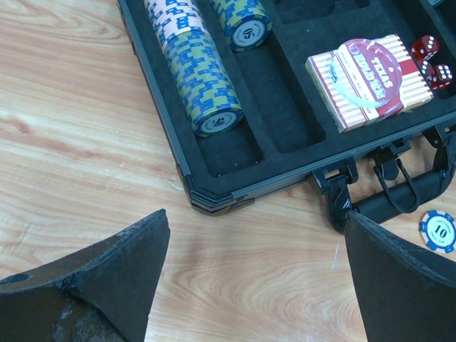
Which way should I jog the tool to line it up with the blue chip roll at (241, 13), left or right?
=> left
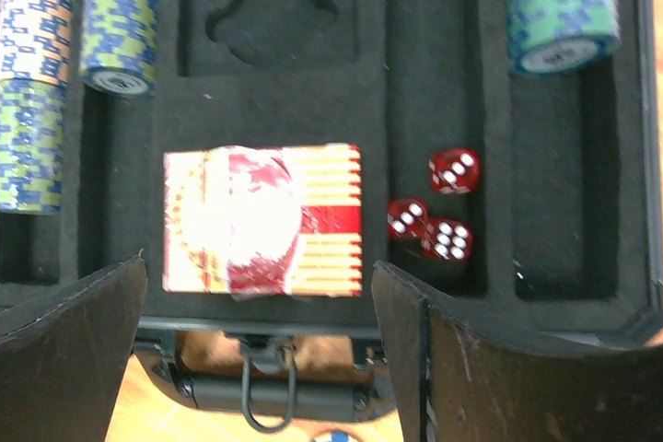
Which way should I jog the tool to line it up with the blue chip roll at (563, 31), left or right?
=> right
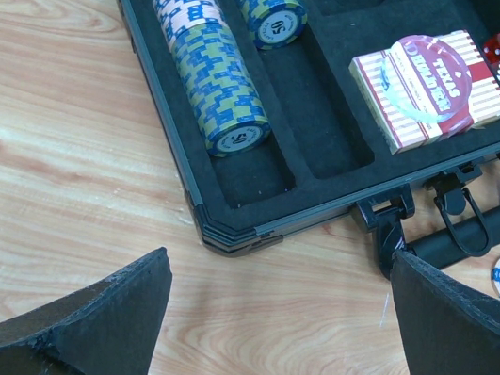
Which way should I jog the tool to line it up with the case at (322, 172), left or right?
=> right
